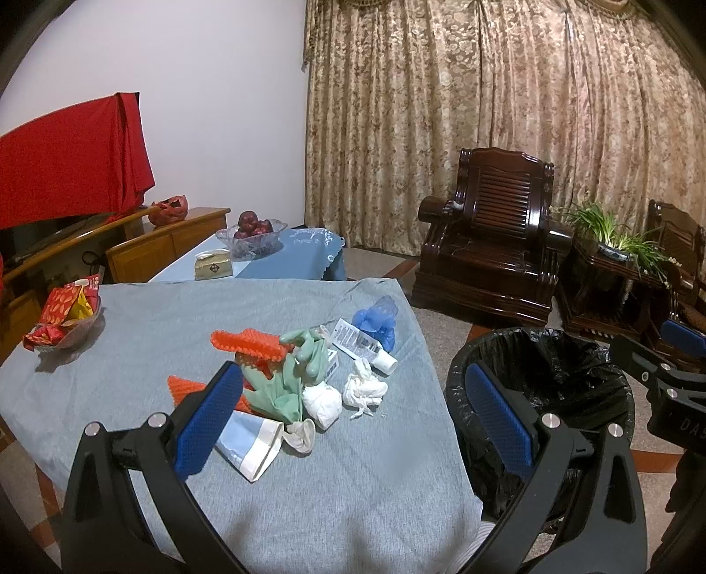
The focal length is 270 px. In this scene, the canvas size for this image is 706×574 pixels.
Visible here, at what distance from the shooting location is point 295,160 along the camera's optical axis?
2431mm

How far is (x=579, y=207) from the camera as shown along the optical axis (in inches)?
51.96

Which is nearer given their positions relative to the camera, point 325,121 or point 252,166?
point 252,166

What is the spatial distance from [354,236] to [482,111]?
1633 mm

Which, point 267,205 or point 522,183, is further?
point 267,205

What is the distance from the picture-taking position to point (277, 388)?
0.33m

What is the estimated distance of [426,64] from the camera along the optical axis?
63.32 inches

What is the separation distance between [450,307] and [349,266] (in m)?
0.91

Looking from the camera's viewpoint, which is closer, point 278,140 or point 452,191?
point 452,191

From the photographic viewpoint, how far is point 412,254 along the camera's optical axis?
2389mm

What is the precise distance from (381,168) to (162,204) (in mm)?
1764

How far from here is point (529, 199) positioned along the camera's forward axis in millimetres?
1493

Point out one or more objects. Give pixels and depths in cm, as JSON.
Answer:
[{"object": "white tube", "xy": [360, 345], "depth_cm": 44.8}, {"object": "green rubber glove", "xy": [290, 380], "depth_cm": 33.0}, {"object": "light blue packet", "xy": [249, 442], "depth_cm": 26.5}, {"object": "fruit bowl", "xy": [254, 232], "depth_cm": 89.5}, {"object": "grey tablecloth", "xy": [177, 318], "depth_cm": 53.5}, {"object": "tissue box", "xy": [213, 264], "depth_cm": 71.6}]

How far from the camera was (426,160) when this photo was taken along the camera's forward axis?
2.01 metres

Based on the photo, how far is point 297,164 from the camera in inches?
97.08

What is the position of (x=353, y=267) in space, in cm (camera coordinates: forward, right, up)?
(213.7, -1.3, 17.5)

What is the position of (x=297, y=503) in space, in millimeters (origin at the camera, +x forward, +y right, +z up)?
(219, -62, -227)

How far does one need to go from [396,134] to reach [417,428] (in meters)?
2.29
